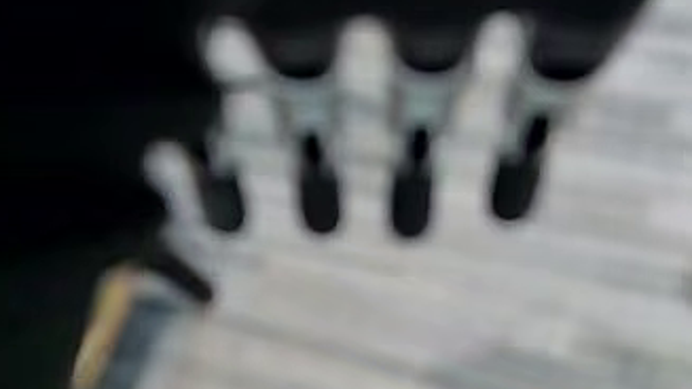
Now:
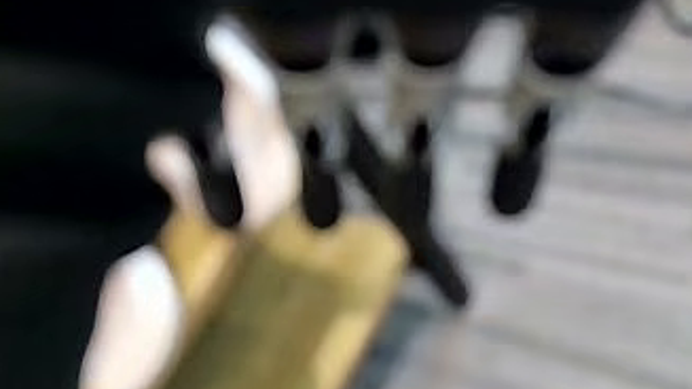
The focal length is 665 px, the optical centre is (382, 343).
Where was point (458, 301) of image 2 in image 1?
[203, 297]
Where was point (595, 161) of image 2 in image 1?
hidden
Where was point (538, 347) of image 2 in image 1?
[279, 339]
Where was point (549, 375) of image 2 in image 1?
[289, 364]
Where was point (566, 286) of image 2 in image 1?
[300, 279]
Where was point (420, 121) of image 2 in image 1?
on the gripper
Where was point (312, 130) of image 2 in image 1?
on the gripper
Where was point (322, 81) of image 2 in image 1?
on the gripper
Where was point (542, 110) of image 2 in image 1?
on the gripper
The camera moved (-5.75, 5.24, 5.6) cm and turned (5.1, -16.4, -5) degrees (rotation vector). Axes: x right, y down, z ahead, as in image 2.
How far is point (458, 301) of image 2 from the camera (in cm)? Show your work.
Same point in image 1: (203, 297)
Lens distortion: small
Without the rotation = (203, 297) rotated by (-5.1, 16.4, 5) degrees = (400, 350)
Disparity in x = 400 − 458 = -58 px
Pixels from centre = 400 − 382 = 18 px
Depth = (focal length × move right − pixels from centre × move ahead) ÷ disparity = (665 × (-5.75) − 18 × 5.6) ÷ (-58) = (-3823.75 − 100.8) ÷ (-58) = -3924.55 ÷ (-58) = 67.7 cm
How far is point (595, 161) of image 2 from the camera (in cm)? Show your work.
Same point in image 1: hidden, so can't triangulate
Depth by eye ≈ 68.9 cm
